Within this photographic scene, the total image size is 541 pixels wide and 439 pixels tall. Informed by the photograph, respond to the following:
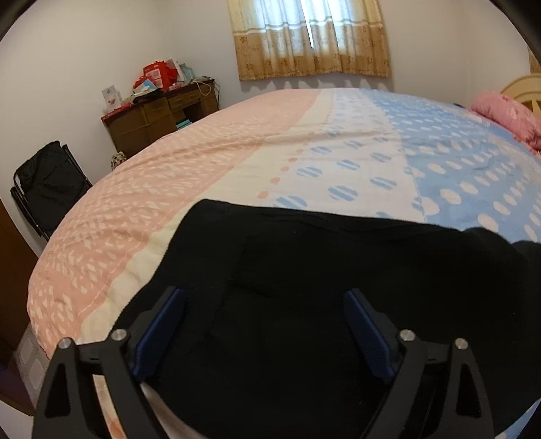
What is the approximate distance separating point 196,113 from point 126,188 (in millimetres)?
2100

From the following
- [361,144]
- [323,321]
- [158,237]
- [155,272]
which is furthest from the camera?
[361,144]

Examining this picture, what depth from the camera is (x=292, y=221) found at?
14.4cm

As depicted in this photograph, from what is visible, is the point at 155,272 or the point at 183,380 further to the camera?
the point at 155,272

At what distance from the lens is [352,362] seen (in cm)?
7.5

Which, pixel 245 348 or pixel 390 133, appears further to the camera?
pixel 390 133

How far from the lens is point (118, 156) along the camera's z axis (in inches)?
62.68

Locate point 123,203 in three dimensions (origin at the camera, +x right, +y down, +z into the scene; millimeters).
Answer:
(-182, -22, 225)

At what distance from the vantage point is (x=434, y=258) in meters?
0.105

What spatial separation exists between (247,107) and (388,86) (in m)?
1.789

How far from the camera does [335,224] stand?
14.2 centimetres

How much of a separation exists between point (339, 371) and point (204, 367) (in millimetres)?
59

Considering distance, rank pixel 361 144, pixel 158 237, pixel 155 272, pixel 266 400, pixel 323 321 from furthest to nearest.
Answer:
pixel 361 144, pixel 158 237, pixel 155 272, pixel 323 321, pixel 266 400

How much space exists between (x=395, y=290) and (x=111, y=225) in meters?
0.262

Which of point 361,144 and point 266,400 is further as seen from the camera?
point 361,144

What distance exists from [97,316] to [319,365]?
0.474ft

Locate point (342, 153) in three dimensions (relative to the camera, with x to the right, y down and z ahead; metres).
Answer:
(0.100, -0.093, 0.281)

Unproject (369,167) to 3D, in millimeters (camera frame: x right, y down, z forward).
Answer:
(123, -66, 244)

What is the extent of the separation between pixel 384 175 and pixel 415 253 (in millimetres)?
141

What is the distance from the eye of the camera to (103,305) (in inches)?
4.42

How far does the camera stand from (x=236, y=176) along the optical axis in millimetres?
248

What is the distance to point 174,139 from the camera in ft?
1.478

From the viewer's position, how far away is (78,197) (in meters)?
1.087
